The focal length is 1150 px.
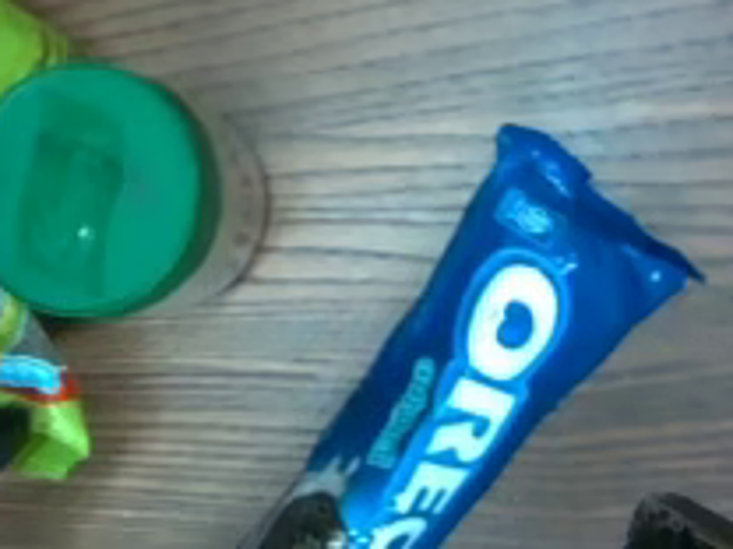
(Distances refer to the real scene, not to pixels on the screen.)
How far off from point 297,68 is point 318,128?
2.0 centimetres

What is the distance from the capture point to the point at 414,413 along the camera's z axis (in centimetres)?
31.9

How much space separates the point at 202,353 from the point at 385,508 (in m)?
0.08

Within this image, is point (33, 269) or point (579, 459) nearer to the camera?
point (33, 269)

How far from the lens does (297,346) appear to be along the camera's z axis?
0.36 meters

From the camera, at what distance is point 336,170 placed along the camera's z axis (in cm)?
36.0

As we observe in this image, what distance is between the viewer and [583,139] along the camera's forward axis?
1.153ft

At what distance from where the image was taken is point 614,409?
351mm

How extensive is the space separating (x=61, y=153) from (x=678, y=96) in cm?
17.5

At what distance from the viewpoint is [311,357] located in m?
0.36

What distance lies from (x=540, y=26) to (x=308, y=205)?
3.38 inches

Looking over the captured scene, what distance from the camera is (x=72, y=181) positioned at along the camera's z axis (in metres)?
0.28

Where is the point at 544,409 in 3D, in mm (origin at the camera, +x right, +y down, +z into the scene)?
(43, 34, 327)

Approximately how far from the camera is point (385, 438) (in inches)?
12.69

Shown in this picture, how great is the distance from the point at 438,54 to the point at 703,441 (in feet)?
0.42

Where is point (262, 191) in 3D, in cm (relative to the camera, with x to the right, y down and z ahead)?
(-3.2, -2.5, 35.2)

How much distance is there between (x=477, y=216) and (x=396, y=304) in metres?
0.04

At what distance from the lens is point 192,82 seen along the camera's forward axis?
36.4 cm

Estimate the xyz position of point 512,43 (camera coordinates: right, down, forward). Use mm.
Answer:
(42, -69, 354)
